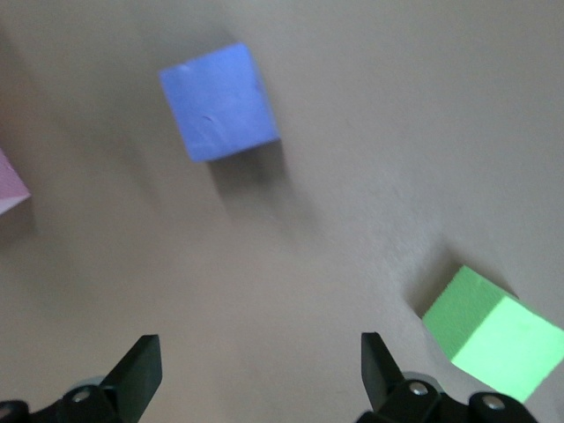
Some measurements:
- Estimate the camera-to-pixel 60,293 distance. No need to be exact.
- 0.31 meters
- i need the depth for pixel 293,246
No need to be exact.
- 0.29 meters
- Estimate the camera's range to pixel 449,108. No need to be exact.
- 0.26 meters
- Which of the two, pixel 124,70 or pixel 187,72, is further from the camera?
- pixel 124,70
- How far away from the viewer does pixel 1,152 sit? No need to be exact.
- 0.29 meters
